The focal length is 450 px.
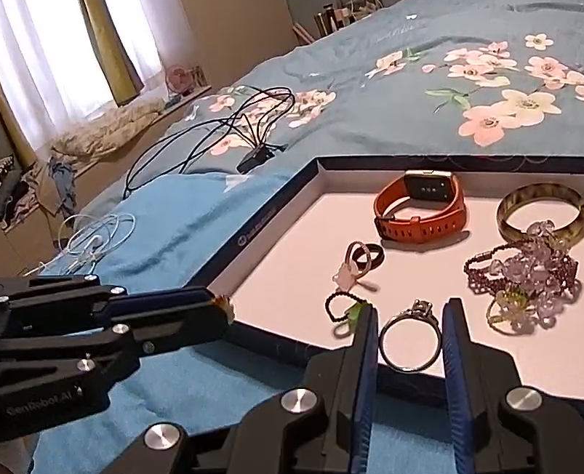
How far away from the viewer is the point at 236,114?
1.113m

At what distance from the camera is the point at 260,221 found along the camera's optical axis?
0.360 metres

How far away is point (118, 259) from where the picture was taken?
0.459 m

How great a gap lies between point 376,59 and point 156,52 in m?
2.134

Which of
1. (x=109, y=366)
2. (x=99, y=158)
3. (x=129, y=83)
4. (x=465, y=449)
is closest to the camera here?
(x=465, y=449)

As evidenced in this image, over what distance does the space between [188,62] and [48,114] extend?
3.014ft

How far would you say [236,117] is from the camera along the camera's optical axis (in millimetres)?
1085

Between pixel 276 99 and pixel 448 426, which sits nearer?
pixel 448 426

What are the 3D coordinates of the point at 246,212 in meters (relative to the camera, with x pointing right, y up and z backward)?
(-0.044, 0.023, -0.433)

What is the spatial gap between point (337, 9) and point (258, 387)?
263.6 cm

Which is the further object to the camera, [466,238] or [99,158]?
[99,158]

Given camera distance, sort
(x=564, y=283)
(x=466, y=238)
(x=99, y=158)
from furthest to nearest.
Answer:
(x=99, y=158), (x=466, y=238), (x=564, y=283)

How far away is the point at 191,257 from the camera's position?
0.404 metres

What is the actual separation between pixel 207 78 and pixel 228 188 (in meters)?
2.287

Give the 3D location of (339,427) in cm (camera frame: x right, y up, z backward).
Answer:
(0.7, -3.6, -7.8)

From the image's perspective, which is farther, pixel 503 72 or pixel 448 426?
pixel 503 72

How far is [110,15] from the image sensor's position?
2.346 metres

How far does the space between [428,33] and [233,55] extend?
195.1 cm

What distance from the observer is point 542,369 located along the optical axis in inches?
7.22

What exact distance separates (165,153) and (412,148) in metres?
0.702

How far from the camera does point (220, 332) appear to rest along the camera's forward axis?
19.9 cm

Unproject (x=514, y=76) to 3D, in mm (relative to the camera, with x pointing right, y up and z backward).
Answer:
(339, 253, -603)

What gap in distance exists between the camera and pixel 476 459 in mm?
67
